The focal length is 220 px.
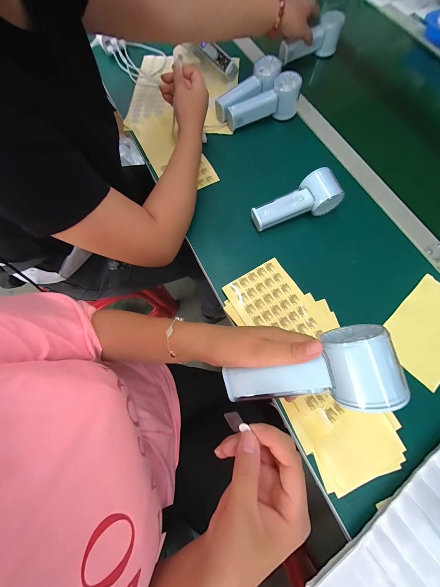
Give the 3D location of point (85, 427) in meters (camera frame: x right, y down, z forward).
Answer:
(-0.134, 0.133, 0.220)

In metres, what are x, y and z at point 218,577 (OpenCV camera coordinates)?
(-0.001, 0.215, 0.168)

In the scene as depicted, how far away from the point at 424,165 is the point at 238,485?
1.03m

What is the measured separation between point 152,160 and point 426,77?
30.88 inches

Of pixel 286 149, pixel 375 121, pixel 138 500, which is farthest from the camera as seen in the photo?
pixel 375 121

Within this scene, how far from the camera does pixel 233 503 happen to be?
0.557 ft

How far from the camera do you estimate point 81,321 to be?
0.30m

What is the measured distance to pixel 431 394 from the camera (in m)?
0.32

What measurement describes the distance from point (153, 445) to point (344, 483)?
275 mm

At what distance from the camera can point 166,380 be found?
466mm

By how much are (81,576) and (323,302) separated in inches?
15.25

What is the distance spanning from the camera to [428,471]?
0.28 meters

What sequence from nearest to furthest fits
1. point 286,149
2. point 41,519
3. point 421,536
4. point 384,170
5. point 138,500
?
point 41,519, point 138,500, point 421,536, point 286,149, point 384,170

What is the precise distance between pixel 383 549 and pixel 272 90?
73.0cm

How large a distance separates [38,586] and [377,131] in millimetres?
1124

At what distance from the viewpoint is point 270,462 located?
20.6 cm

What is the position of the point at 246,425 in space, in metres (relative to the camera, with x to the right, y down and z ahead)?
(0.023, 0.113, 0.190)

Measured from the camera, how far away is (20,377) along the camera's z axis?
0.655 feet

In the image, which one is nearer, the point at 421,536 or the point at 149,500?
the point at 149,500

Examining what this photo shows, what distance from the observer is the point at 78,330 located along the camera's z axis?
0.29 meters

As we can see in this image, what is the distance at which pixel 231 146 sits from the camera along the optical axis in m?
0.48

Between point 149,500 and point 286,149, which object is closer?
point 149,500

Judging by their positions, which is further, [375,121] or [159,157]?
[375,121]
